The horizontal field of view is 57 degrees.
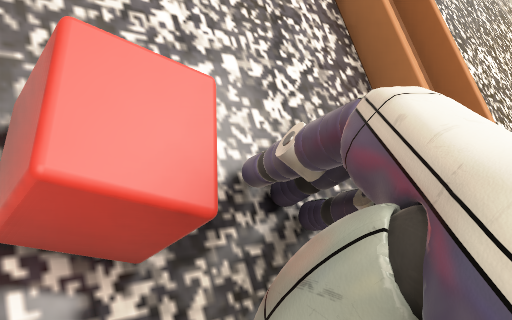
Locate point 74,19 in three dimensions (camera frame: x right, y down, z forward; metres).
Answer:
(-0.049, -0.038, 0.128)

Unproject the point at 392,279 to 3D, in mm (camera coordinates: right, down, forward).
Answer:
(22, 20, 78)

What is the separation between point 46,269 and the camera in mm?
144

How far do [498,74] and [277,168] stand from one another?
1.450ft

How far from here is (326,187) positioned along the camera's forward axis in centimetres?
19.6

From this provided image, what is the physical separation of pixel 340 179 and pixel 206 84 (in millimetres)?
72

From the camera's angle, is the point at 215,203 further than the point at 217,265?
No

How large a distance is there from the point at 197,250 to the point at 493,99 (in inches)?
15.90

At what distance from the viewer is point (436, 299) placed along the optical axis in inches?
2.71

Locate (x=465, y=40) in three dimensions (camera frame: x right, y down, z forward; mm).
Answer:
(221, -126, 500)

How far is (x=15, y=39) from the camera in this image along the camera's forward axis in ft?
0.561

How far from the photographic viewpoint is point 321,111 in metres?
0.274

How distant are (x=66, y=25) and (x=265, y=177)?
94mm

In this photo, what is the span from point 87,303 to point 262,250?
0.077m

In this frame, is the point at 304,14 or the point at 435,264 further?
the point at 304,14

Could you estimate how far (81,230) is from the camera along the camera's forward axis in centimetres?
13.2

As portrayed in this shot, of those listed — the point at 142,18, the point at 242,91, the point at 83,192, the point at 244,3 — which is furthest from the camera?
the point at 244,3

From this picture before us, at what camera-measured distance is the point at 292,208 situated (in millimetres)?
224

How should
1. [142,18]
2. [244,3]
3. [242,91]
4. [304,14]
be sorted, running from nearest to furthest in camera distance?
1. [142,18]
2. [242,91]
3. [244,3]
4. [304,14]

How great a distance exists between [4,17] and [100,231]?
9.4cm

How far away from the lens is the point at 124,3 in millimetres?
213

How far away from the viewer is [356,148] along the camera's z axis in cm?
11.3

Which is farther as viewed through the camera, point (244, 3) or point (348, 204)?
point (244, 3)
